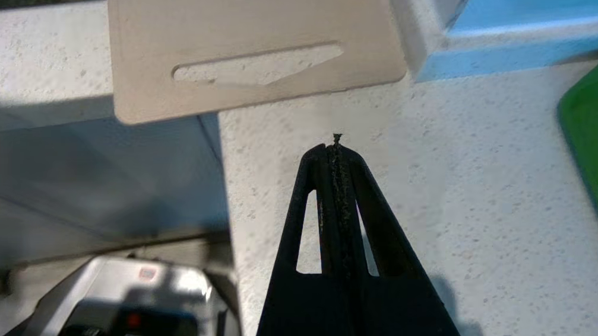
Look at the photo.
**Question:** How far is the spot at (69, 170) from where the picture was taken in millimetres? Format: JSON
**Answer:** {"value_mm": 496}

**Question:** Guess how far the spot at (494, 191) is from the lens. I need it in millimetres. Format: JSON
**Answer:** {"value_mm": 326}

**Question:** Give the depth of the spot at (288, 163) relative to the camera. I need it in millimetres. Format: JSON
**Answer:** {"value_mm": 320}

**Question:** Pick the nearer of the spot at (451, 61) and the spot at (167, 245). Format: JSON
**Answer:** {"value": "spot at (451, 61)"}

